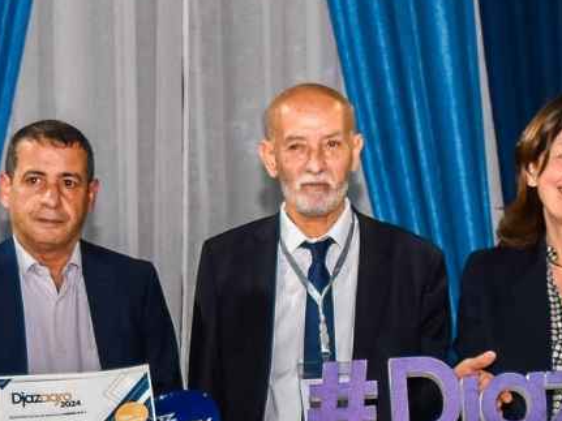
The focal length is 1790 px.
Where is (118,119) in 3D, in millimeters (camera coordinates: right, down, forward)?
(-435, -244, 4780)

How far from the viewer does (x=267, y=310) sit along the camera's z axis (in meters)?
3.32

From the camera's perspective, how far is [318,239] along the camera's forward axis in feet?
11.0

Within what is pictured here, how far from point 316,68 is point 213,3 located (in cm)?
32

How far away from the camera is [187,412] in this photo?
10.4ft

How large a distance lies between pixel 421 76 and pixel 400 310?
144 centimetres

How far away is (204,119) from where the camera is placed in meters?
4.78

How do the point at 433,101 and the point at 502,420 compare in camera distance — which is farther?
the point at 433,101

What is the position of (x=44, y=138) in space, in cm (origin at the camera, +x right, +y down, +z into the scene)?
(-44, -13, 333)

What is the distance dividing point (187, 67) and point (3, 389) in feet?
5.90

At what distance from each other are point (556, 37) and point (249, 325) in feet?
5.51

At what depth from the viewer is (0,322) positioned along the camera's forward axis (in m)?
3.31

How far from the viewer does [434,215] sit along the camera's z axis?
4.66 meters

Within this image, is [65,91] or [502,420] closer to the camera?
[502,420]

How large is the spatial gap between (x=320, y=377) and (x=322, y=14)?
1798mm

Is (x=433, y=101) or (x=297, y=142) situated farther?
(x=433, y=101)

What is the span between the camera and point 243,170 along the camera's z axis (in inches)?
189

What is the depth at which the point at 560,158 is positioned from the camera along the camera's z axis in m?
3.15

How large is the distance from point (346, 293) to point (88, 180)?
1.74 ft

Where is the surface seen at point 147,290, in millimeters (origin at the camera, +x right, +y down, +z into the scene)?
(-254, 152, 3418)

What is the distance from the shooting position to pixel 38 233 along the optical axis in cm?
331
